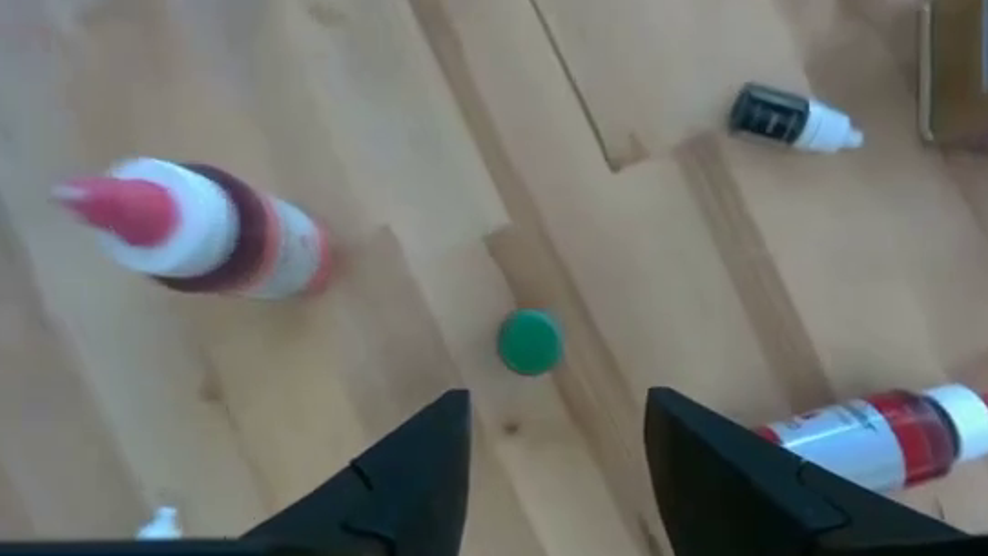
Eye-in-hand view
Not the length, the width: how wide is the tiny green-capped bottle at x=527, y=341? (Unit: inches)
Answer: About 0.8 in.
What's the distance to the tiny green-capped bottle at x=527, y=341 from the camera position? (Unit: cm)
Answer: The depth is 17.5 cm.
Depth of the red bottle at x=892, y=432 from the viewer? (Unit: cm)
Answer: 20.4 cm.
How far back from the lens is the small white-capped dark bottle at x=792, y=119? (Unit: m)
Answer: About 0.218 m.
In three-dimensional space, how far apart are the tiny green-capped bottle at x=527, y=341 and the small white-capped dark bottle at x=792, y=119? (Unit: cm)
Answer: Around 13.5 cm.
